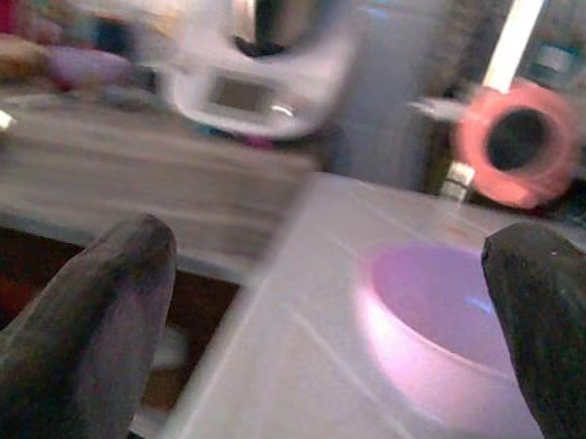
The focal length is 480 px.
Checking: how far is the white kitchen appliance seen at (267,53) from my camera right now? 74.7cm.
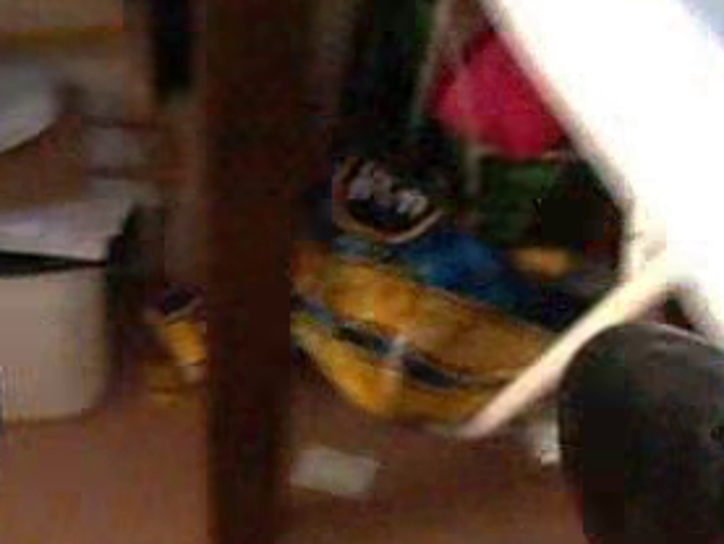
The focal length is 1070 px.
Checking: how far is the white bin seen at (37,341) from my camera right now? 94.3cm.
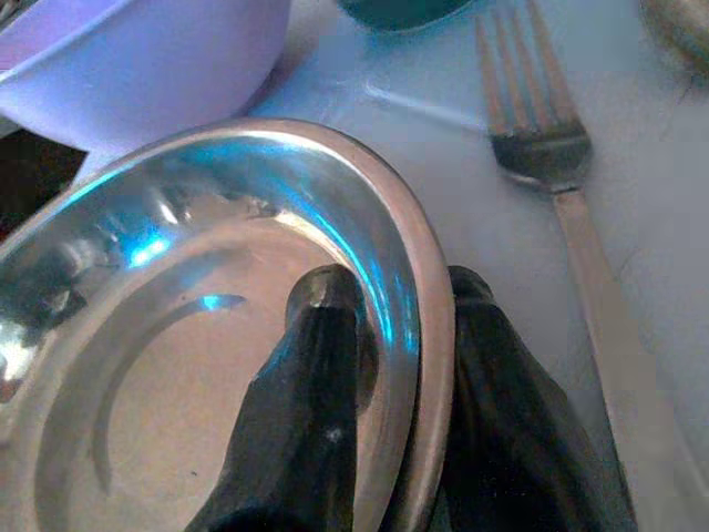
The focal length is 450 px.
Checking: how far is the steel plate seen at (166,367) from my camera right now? 14.0cm.
